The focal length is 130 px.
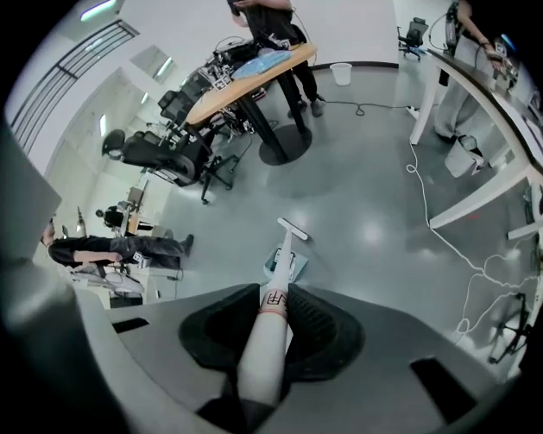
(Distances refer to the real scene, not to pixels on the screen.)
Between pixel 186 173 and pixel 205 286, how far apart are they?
1109 millimetres

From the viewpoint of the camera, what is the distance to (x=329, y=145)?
102.7 cm

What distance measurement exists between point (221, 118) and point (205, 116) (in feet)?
7.724

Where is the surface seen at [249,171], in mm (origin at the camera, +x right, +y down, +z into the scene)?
(-241, -491, 1350)

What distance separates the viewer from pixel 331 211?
0.867 meters

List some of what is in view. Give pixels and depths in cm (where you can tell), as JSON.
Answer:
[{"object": "white broom pole", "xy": [265, 342]}, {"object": "dustpan", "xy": [299, 261], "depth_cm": 86.2}]

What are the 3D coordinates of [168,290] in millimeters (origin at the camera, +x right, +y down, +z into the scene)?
(-1474, 1042, 1436)

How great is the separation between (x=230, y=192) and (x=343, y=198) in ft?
3.554

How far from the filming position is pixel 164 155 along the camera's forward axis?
0.841 m

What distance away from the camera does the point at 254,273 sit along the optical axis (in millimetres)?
976

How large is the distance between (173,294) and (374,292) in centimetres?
216.8

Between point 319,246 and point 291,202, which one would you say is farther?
point 291,202

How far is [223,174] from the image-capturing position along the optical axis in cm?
154.3

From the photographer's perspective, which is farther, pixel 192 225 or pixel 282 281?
pixel 192 225

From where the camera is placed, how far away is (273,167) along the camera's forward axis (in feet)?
3.988

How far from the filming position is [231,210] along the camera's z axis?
4.205 ft

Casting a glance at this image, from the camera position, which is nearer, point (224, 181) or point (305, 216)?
point (305, 216)

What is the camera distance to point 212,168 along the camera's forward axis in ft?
4.592
